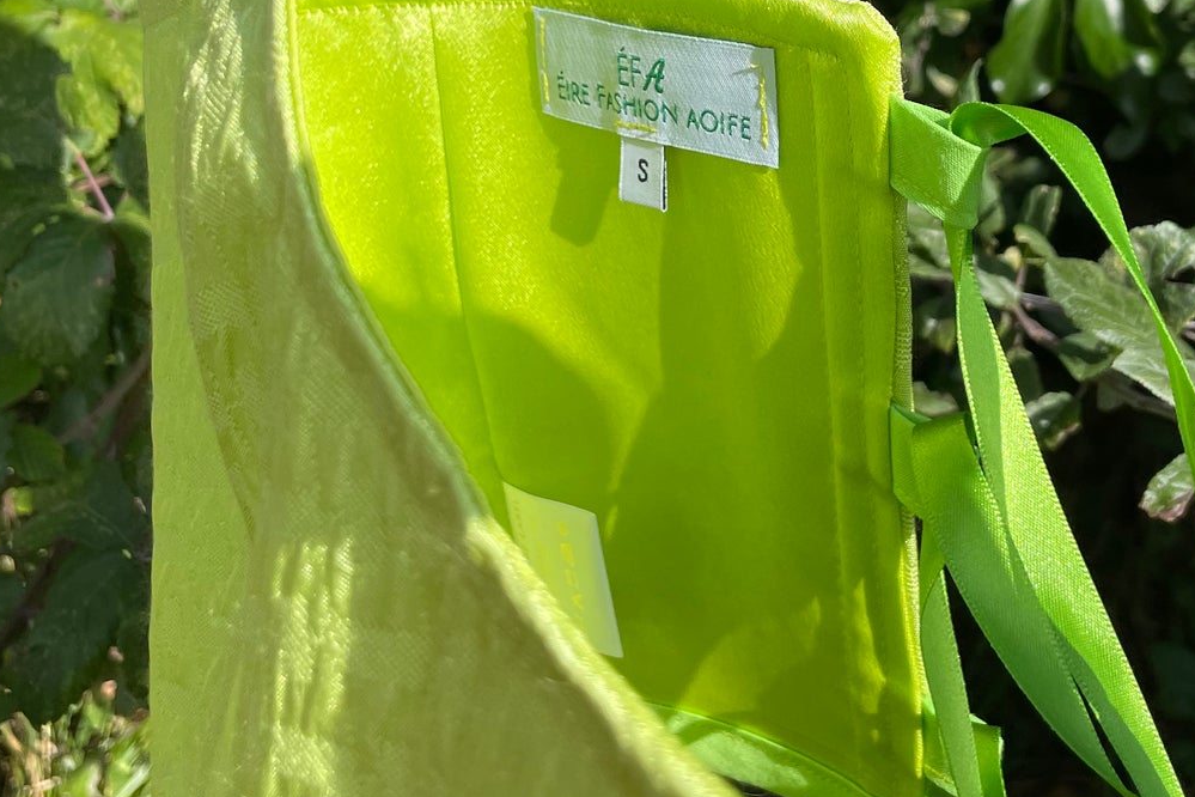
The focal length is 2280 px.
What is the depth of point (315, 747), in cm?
35.7
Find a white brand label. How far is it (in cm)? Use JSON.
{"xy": [659, 86], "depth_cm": 48.3}
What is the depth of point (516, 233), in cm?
51.6
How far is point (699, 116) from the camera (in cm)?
48.2
